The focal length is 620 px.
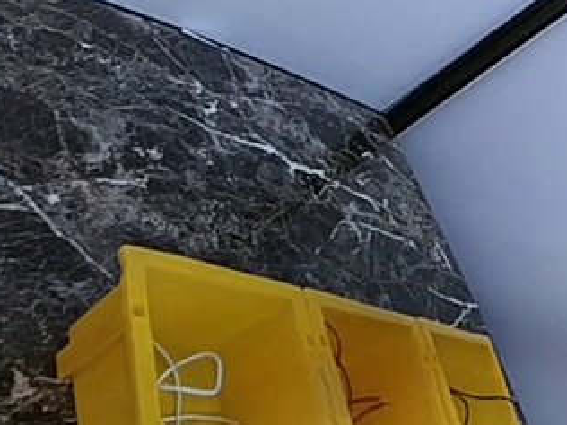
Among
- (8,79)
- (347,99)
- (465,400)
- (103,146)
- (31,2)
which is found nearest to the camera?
(8,79)

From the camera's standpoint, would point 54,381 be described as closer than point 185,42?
Yes

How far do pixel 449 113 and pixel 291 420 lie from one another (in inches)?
26.65

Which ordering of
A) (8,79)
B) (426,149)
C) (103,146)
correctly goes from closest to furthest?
(8,79) < (103,146) < (426,149)

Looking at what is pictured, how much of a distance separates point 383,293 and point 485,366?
0.419 feet

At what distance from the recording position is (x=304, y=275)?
0.504 m

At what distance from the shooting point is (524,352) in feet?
2.511

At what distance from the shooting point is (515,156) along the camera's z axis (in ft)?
2.670

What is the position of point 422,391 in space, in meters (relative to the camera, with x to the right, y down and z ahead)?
(0.095, 0.120, 0.397)

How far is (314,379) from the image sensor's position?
315 millimetres

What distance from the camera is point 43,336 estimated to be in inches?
11.97

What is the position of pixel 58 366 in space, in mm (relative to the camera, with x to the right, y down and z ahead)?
(-116, 77, 294)

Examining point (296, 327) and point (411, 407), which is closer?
point (296, 327)

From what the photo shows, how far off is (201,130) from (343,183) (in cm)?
18.8

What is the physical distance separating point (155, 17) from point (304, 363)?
1.389 feet

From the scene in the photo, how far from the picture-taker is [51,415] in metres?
0.281

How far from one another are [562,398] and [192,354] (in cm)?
57.6

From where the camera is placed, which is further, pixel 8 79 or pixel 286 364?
pixel 8 79

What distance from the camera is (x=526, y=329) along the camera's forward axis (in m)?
0.768

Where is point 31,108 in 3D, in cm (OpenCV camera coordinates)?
(-16.9, -7.3, 38.9)

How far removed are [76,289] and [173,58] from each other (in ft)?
0.915

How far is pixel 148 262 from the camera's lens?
0.276 meters

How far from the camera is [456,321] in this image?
667 mm
